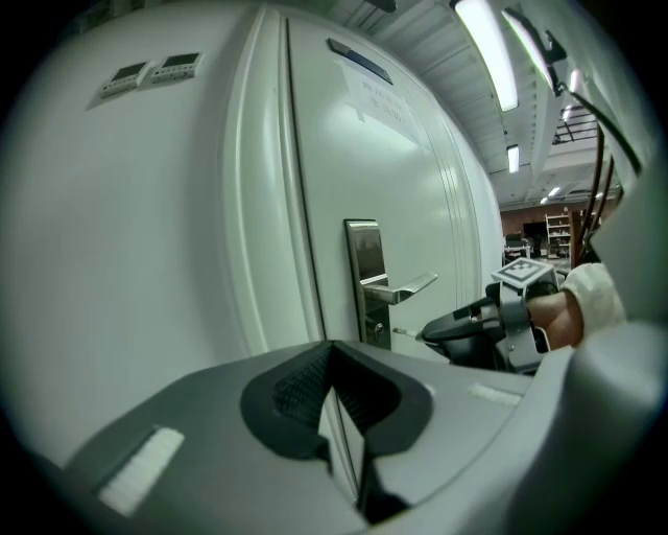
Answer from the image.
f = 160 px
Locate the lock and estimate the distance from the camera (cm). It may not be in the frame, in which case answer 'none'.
column 378, row 335, 26.4 centimeters
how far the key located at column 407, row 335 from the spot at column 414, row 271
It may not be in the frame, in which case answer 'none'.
15.2 centimeters
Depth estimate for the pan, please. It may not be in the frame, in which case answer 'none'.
none
